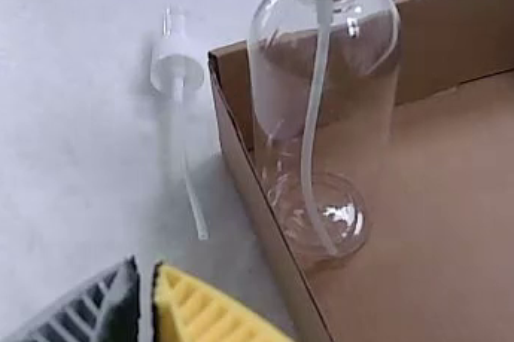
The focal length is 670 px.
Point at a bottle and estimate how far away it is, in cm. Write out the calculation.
Pixel: (324, 37)
Edge pixels: (252, 25), (398, 25)
Size in pixels = 398 - 252 = 146 px
Physical size: about 3.9 cm
Depth = focal length * physical size / size in pixels = 670 * 3.9 / 146 = 17.9 cm
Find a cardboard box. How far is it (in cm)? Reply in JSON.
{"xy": [492, 320], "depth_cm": 20.9}
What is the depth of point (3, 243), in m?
0.25
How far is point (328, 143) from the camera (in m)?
0.20
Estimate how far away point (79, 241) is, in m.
0.25
